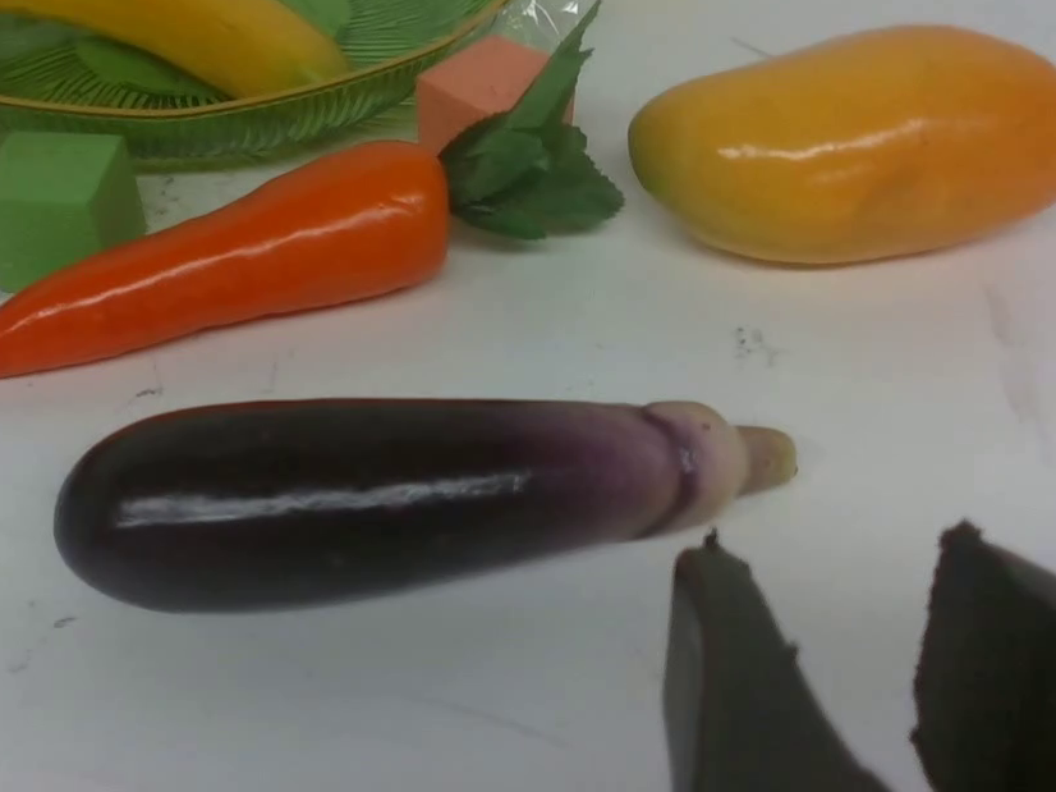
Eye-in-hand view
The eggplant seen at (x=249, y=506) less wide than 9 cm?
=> Yes
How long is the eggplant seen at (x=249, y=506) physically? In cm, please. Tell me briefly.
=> Approximately 16.9 cm.
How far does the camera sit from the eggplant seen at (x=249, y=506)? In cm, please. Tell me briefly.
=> Around 23.5 cm.
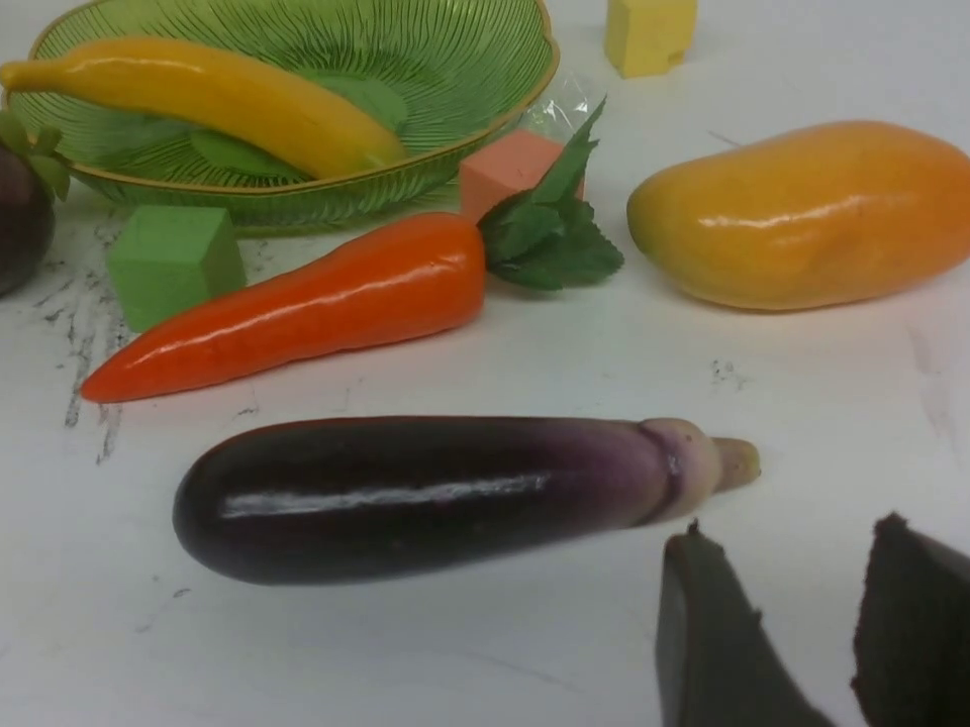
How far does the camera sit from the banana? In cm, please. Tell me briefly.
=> Around 38.8 cm.
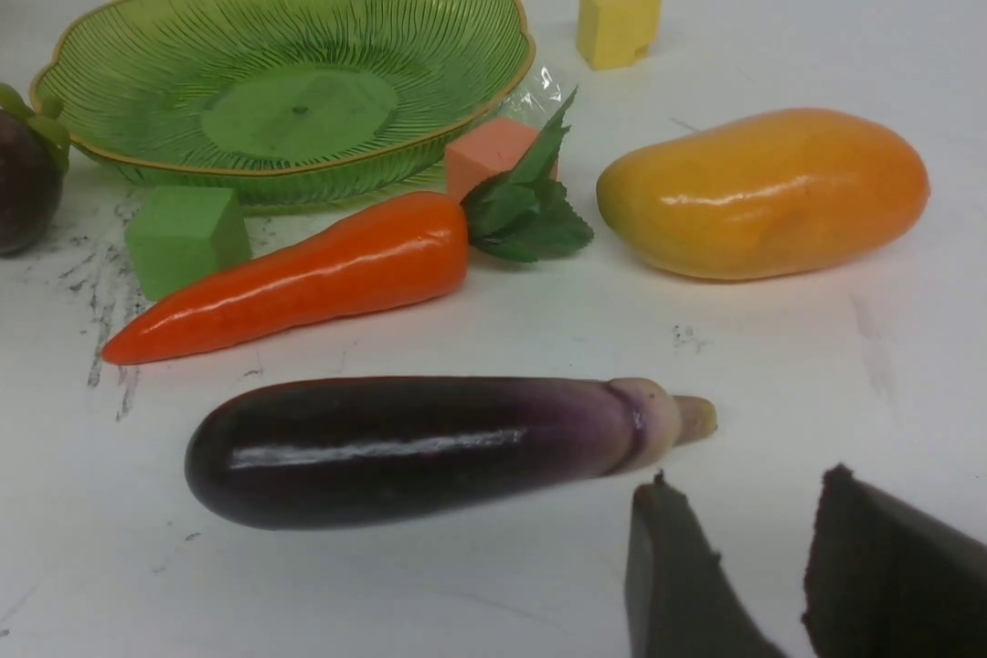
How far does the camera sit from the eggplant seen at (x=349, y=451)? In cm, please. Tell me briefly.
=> Around 23.5 cm.
